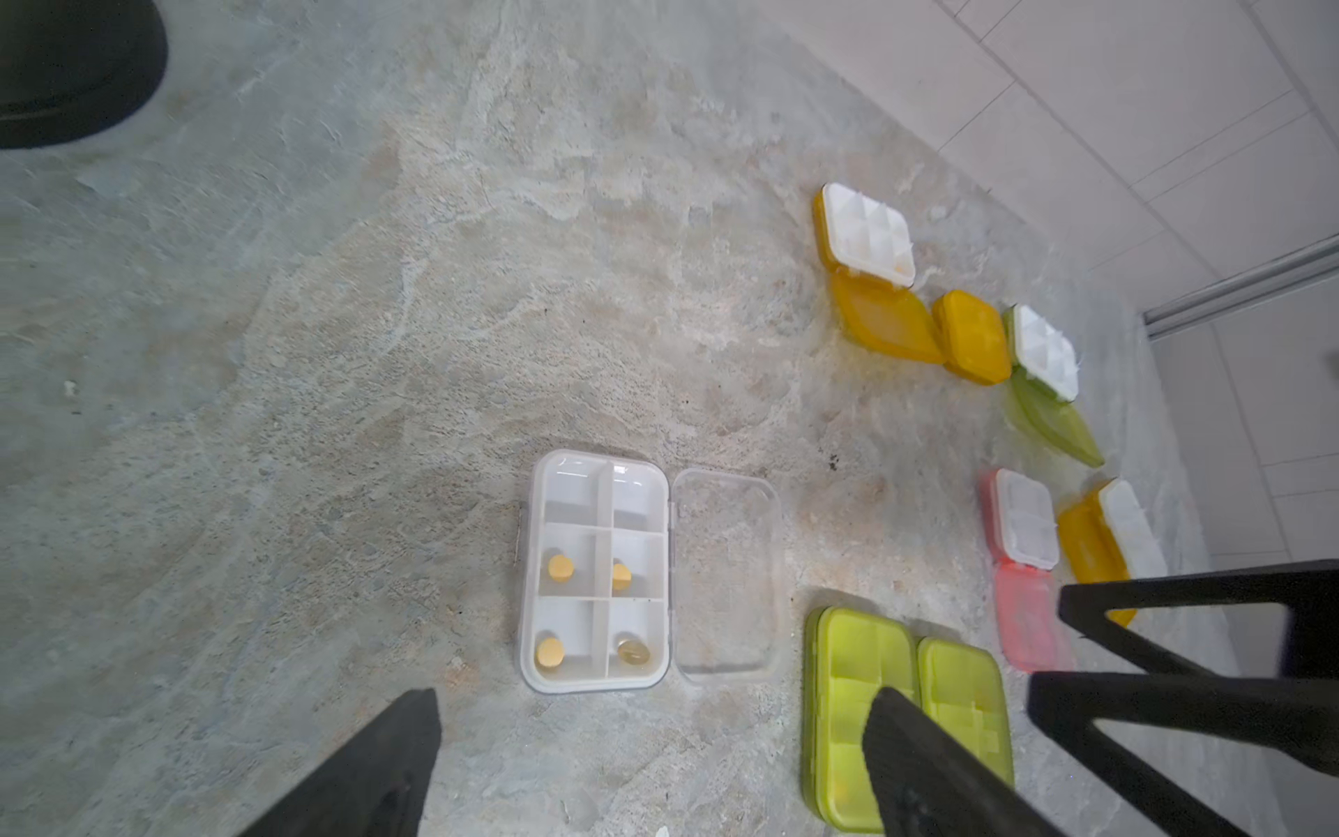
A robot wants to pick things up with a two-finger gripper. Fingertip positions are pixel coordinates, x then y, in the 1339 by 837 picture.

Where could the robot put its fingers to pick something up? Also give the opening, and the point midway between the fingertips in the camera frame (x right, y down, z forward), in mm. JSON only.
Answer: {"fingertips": [[494, 564], [681, 569]], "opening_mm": 86, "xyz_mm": [-24, 53, 207]}

